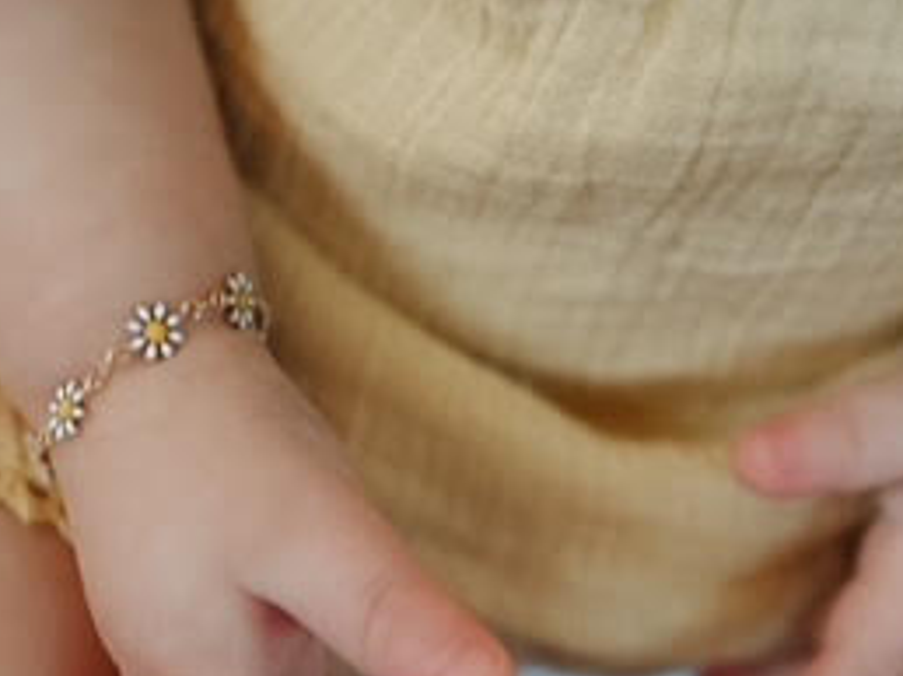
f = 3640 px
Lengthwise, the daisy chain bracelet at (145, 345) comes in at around 1.6in.
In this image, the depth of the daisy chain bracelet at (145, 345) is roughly 20.7in.
